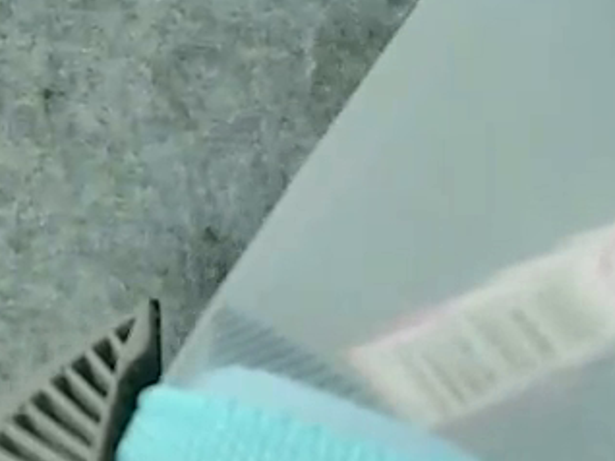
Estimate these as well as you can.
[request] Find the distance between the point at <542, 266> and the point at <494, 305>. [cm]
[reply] It comes to 1.2 cm.
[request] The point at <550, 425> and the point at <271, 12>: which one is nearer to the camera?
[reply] The point at <550, 425>, by the look of it.
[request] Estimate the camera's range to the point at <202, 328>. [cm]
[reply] That's 16.2 cm.
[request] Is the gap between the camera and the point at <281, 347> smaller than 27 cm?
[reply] yes
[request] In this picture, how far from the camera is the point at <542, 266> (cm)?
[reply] That's 16.6 cm.
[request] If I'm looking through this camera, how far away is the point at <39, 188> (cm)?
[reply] Somewhere near 17.7 cm.
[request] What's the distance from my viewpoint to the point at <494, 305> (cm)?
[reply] Somewhere near 16.3 cm.
